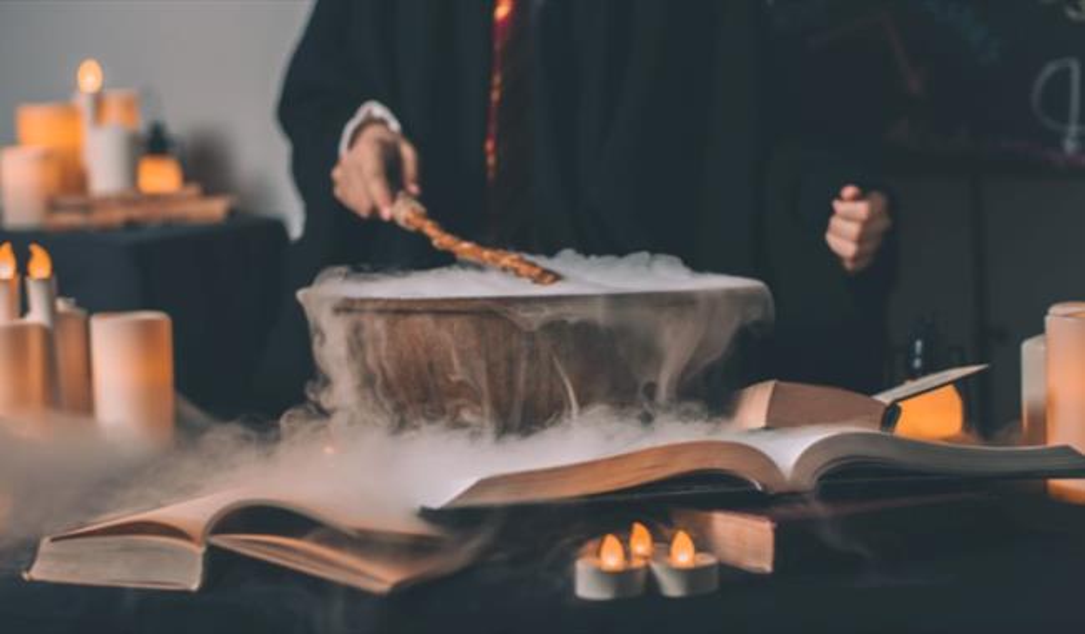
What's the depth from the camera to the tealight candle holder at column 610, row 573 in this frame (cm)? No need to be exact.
132 cm
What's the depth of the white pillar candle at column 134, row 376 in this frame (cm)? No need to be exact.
176 cm
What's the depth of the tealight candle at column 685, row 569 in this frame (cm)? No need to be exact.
132 cm
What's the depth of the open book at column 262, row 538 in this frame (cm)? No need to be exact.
136 cm
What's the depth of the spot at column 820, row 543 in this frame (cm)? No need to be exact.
138 cm
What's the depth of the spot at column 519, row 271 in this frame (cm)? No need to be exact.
171 cm
